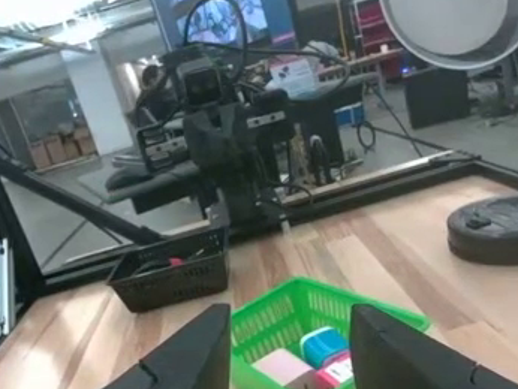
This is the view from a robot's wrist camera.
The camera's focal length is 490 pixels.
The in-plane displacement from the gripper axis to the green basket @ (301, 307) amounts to 4.0 cm right and 15.9 cm down.
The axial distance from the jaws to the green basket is 29.6 cm.
